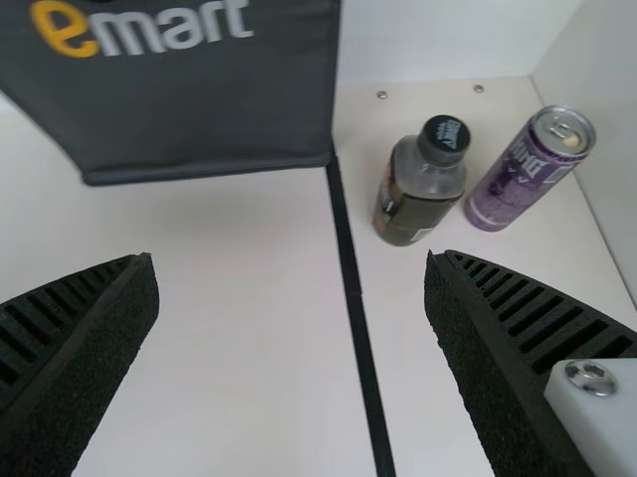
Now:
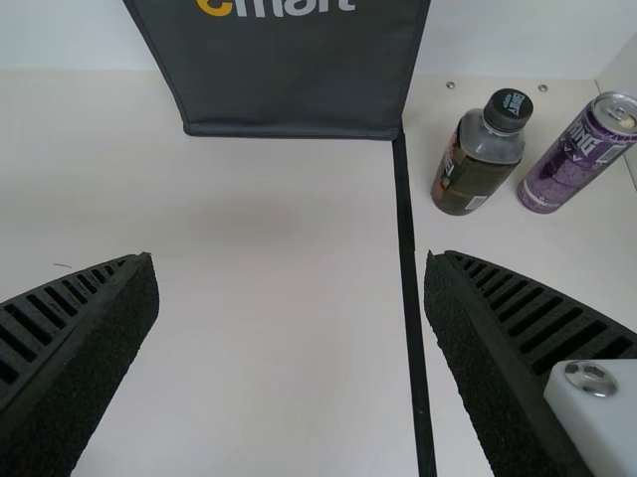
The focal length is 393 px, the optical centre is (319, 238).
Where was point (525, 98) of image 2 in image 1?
[460, 126]
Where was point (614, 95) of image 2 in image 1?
[555, 109]
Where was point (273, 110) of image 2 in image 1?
[182, 150]
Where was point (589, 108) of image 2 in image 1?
[531, 126]
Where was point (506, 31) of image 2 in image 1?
[433, 33]
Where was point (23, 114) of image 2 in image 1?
out of view
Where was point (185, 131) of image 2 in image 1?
[84, 182]
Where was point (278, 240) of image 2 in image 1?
[206, 303]
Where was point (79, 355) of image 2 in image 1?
on the gripper
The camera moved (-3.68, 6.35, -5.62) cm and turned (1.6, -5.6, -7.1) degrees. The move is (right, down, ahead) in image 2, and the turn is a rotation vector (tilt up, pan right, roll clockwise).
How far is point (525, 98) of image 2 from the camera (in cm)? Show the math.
Match in image 1: (460, 126)
Lens distortion: small
With the camera's turn undone = (460, 126) rotated by (-1.6, 5.6, 7.1) degrees = (517, 155)
Parallax in y = 155 - 98 = 57 px
Pixels from centre = 155 - 238 = -83 px
Depth = (focal length * move down - pixels from centre * move ahead) / parallax = (393 * 6.35 - (-83) * (-5.62)) / 57 = (2495.55 - 466.46) / 57 = 2029.09 / 57 = 35.6 cm
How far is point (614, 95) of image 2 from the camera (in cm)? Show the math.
Match in image 1: (555, 109)
Lens distortion: small
With the camera's turn undone = (555, 109) rotated by (-1.6, 5.6, 7.1) degrees = (623, 147)
Parallax in y = 147 - 95 = 52 px
Pixels from centre = 147 - 238 = -91 px
Depth = (focal length * move down - pixels from centre * move ahead) / parallax = (393 * 6.35 - (-91) * (-5.62)) / 52 = (2495.55 - 511.42) / 52 = 1984.13 / 52 = 38.2 cm
